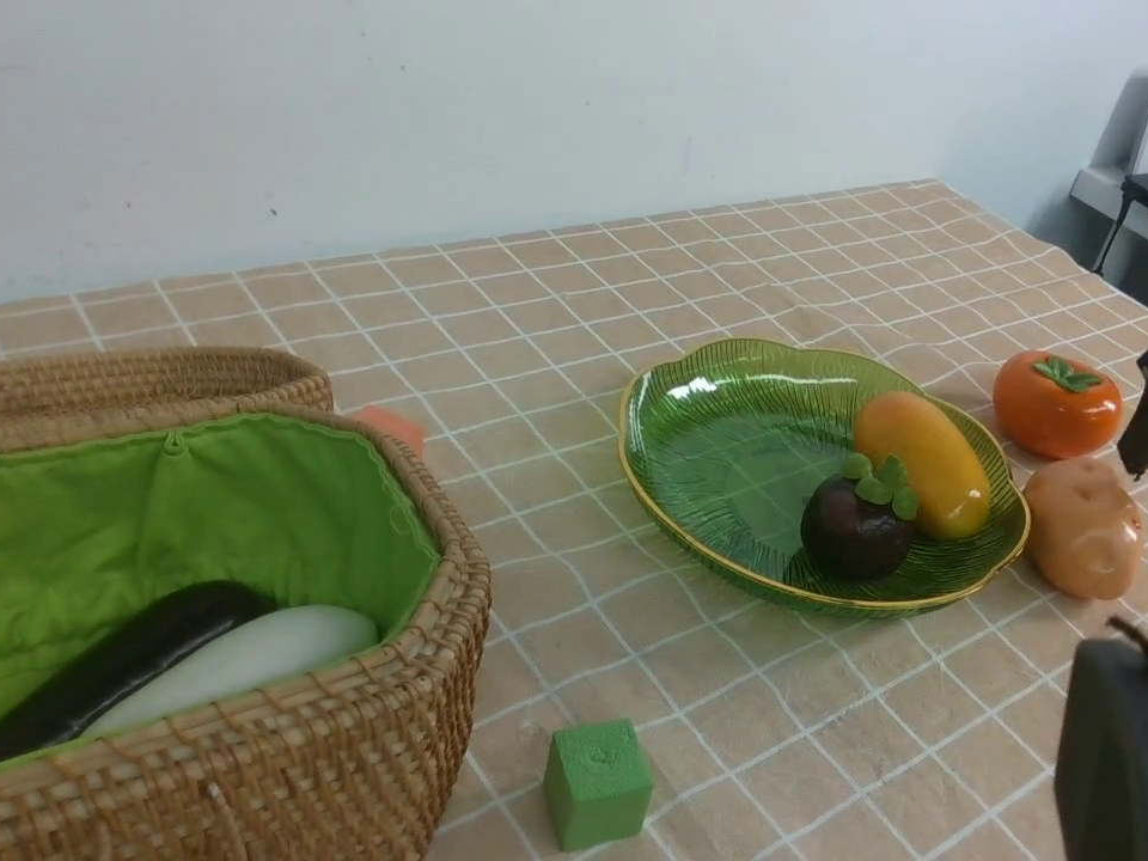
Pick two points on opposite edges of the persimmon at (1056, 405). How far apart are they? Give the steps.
Actual size ≈ 7.1 cm
Opposite edges: (1040, 455), (1071, 360)
Size in pixels = √((1071 - 1040)² + (455 - 360)²) = 100 px
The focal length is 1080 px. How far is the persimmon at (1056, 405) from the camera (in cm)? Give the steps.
Depth = focal length × actual size / size in pixels = 1080 × 7.1 / 100 = 76.7 cm
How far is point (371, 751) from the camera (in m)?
0.352
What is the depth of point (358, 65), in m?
0.723
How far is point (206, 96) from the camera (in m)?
0.678
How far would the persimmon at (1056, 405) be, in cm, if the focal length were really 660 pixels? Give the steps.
Depth = focal length × actual size / size in pixels = 660 × 7.1 / 100 = 46.9 cm
